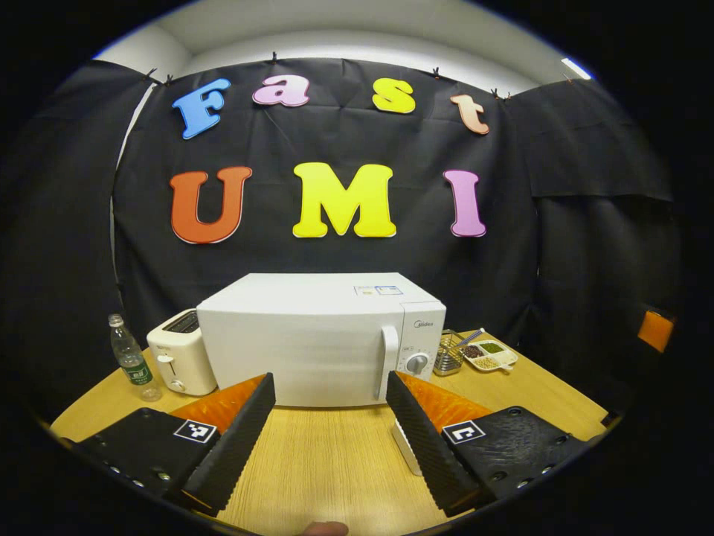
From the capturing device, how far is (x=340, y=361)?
1.115 feet

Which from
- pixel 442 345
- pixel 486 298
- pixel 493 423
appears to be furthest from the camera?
pixel 486 298

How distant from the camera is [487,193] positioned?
2.659 ft

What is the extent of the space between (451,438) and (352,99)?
40.77 inches

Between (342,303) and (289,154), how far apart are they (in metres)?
0.63

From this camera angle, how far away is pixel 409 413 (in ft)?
0.34

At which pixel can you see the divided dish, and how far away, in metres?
[489,353], 0.542 metres

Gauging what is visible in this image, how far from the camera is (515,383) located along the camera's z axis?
0.41 m

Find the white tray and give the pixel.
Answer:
(405, 449)

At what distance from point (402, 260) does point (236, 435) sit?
0.77 m

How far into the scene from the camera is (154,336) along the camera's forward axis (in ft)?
1.01

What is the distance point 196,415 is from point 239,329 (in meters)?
0.26

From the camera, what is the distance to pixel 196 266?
2.149 ft

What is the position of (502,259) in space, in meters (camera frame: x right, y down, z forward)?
(0.600, -0.042, 0.847)

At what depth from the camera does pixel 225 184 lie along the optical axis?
2.138 ft

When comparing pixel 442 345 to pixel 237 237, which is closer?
pixel 442 345

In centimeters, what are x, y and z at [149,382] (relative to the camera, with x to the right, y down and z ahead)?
(-39.0, 25.0, 26.9)

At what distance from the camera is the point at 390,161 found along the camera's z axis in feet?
2.52

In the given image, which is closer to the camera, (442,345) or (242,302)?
(242,302)
